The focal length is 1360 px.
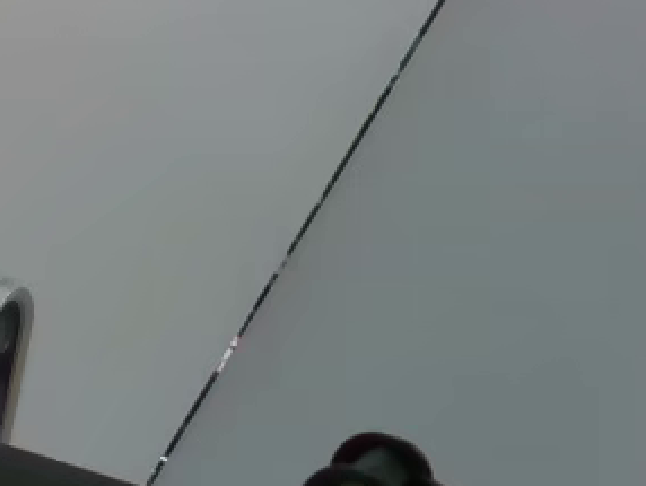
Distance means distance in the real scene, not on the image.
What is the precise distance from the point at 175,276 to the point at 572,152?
0.863 feet

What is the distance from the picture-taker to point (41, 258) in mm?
825

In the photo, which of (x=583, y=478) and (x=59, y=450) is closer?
(x=583, y=478)

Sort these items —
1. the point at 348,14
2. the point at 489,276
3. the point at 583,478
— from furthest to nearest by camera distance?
the point at 348,14
the point at 489,276
the point at 583,478

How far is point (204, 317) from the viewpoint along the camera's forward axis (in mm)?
898

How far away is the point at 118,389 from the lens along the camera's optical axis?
865 millimetres

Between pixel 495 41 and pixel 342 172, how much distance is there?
0.446 ft

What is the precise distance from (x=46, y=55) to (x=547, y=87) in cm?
30.8

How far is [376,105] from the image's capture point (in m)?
0.965

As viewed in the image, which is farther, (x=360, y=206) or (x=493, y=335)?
(x=360, y=206)

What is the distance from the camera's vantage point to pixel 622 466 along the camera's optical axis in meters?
0.662

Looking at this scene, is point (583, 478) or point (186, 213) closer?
point (583, 478)

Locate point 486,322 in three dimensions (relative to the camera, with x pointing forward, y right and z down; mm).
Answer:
(782, 94, 45)

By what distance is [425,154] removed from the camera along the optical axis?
91.2 cm

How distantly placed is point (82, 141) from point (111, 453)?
19.7 centimetres

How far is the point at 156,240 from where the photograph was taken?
0.871m

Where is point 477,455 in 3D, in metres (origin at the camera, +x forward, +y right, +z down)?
(0.727, 0.083, 0.114)

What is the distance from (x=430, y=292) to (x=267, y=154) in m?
0.160

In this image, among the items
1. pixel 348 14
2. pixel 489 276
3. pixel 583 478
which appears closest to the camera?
pixel 583 478

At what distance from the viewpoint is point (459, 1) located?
0.985 m

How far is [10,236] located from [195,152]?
0.443 ft

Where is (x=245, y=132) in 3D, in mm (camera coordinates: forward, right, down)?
(904, -51, -72)

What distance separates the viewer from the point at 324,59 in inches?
36.83
